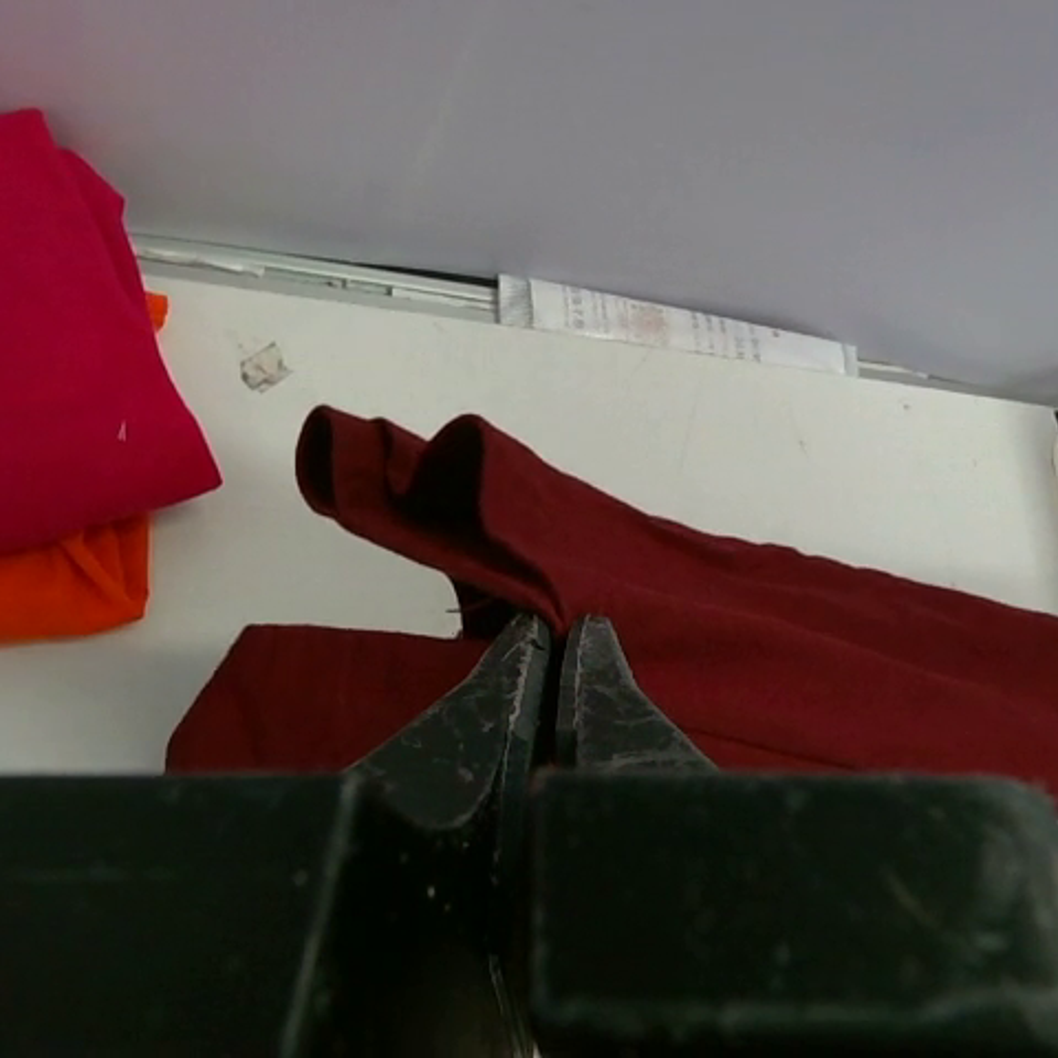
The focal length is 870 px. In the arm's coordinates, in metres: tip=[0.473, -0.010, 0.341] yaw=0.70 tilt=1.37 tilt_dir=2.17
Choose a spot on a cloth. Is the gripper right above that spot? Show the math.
Cloth: at (51, 428)
Where the gripper would land: (282, 838)
Error right in the image ≈ -0.129 m
Error up in the image ≈ 0.151 m
Image right, in the arm's axes = (cos(yaw), sin(yaw)) = (cos(0.70), sin(0.70)) = (0.765, 0.644)
Image up, in the arm's axes = (-sin(yaw), cos(yaw)) = (-0.644, 0.765)
Move = error right · image right + error up · image up = -0.129 · (0.765, 0.644) + 0.151 · (-0.644, 0.765) = (-0.196, 0.032) m
New position = tip + move = (0.473, -0.010) + (-0.196, 0.032) = (0.277, 0.022) m
Length of the move = √((-0.196)² + 0.032²) = 0.199 m
Lined up (within 0.02 m)? 0.199 ≥ 0.02, so no
